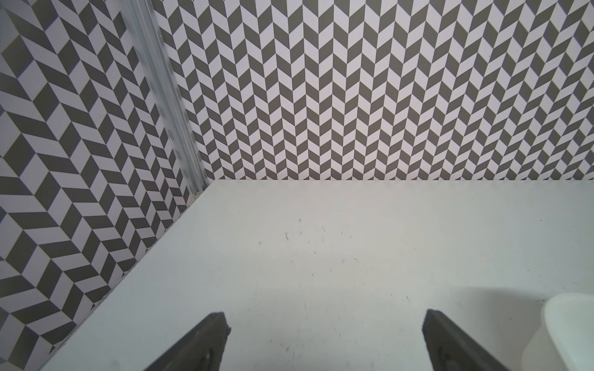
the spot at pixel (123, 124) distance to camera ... 33 centimetres
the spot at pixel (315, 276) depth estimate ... 27 centimetres
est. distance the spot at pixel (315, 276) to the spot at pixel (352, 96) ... 33 centimetres
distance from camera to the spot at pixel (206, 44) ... 38 centimetres
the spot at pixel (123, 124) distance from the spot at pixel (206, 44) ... 19 centimetres
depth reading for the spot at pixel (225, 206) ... 40 centimetres
